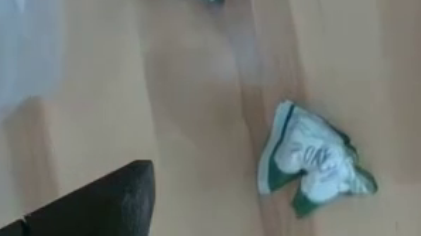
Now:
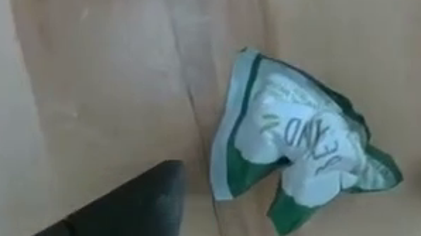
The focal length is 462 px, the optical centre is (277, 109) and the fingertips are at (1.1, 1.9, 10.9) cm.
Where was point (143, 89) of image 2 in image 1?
[220, 120]
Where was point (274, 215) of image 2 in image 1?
[295, 206]
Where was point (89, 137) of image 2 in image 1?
[187, 147]
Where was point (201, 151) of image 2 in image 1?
[253, 162]
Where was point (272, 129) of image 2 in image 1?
[297, 151]
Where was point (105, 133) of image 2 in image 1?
[197, 145]
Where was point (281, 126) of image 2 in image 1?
[302, 150]
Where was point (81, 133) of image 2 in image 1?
[182, 143]
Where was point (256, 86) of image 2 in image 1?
[290, 124]
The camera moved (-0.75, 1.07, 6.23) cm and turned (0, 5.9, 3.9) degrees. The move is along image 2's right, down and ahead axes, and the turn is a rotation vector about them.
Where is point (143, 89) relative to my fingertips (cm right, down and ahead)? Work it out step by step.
In image 1: (220, 120)
Lens distortion: small
Without the rotation = (220, 120) rotated by (0, -5.9, -3.9) degrees = (172, 126)
Shift in y = 126 - 89 = 37 px
Pixels from centre = 126 - 109 = 17 px
Depth = (focal length · move down - pixels from centre · move ahead) / shift = (462 · 1.07 - 17 · 6.23) / 37 = (494.34 - 105.91) / 37 = 388.43 / 37 = 10.5 cm
Right of the camera = (x - centre x) · depth / focal length = (143 - 277) · 10.5 / 462 = -3.0 cm
Down from the camera = (y - centre y) · depth / focal length = (89 - 109) · 10.5 / 462 = -0.5 cm
Offset = (right, down, depth) - fingertips = (-3.0, -0.5, 10.5) - (1.1, 1.9, 10.9) = (-4.1, -2.4, -0.4) cm
If I closed now, would that point be between the fingertips? no
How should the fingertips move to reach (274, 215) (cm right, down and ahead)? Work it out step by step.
In image 1: (295, 206)
Lens distortion: small
Without the rotation = (295, 206) rotated by (0, -5.9, -3.9) degrees = (254, 206)
Shift in x = 254 - 274 = -20 px
Pixels from centre = 254 - 277 = -23 px
Depth = (focal length · move right - pixels from centre · move ahead) / shift = (462 · (-0.75) - (-23) · 6.23) / (-20) = (-346.5 - (-143.29)) / (-20) = -203.21 / (-20) = 10.2 cm
Right of the camera = (x - centre x) · depth / focal length = (274 - 277) · 10.2 / 462 = -0.1 cm
Down from the camera = (y - centre y) · depth / focal length = (215 - 109) · 10.2 / 462 = 2.3 cm
Offset = (right, down, depth) - fingertips = (-0.1, 2.3, 10.2) - (1.1, 1.9, 10.9) = (-1.2, 0.4, -0.7) cm
If I closed now, would that point be between the fingertips? yes
